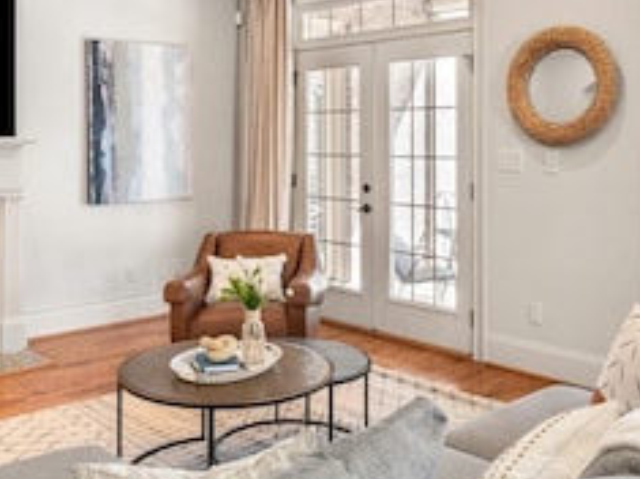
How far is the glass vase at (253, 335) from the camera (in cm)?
319.5
